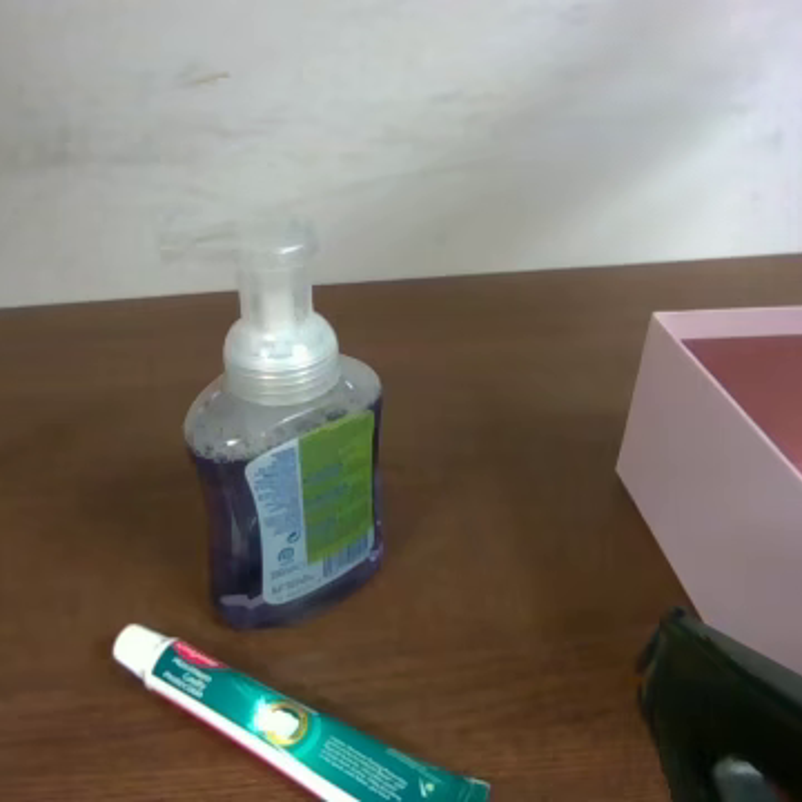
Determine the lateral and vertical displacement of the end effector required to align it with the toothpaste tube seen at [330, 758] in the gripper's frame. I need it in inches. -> To center the toothpaste tube seen at [330, 758] on the tool axis, the gripper moves 0.4 inches right and 5.5 inches down.
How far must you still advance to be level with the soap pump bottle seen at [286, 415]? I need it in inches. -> That'd be 6.2 inches.
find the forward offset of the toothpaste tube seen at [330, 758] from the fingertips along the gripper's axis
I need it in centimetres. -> The toothpaste tube seen at [330, 758] is 9.3 centimetres ahead.
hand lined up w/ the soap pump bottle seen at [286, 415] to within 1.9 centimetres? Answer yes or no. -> no
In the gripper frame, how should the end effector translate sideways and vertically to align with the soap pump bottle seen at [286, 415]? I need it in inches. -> The in-plane displacement from the gripper axis to the soap pump bottle seen at [286, 415] amounts to 0.2 inches left and 1.8 inches down.
